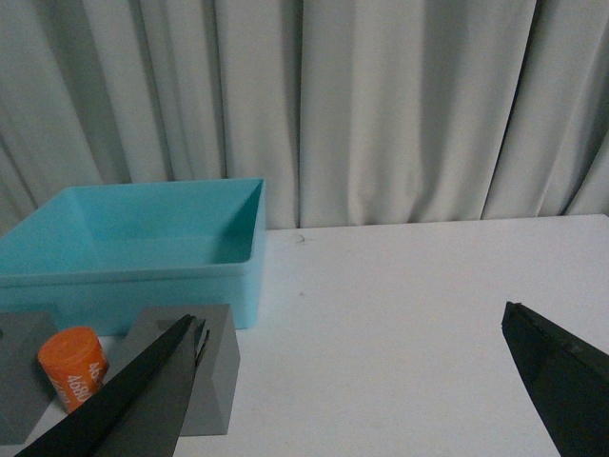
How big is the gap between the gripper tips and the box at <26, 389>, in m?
approx. 0.383 m

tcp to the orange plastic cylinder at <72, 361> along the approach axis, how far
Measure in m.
approx. 0.148 m

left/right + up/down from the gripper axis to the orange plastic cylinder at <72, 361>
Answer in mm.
209 mm to the left and 188 mm down

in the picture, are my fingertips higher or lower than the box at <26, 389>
higher

